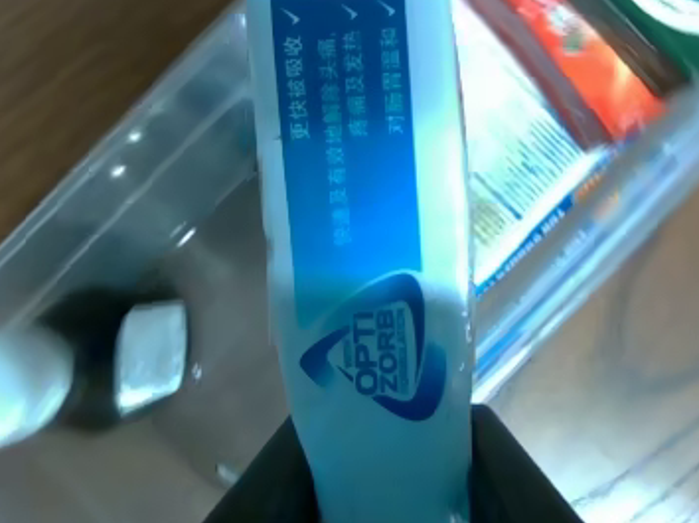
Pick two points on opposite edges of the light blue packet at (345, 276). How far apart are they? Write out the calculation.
Actual size ≈ 2.2 cm
Opposite edges: (270, 283), (468, 266)
Apparent size = √((468 − 270)² + (283 − 266)²) = 199 px
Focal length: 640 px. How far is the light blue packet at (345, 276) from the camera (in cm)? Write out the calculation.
Depth = focal length × actual size ÷ apparent size = 640 × 2.2 ÷ 199 = 7.1 cm
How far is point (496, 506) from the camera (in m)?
0.066
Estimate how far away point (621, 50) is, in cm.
21.6
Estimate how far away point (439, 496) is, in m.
0.075
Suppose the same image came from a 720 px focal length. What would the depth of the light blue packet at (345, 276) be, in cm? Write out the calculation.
Depth = focal length × actual size ÷ apparent size = 720 × 2.2 ÷ 199 = 8.0 cm
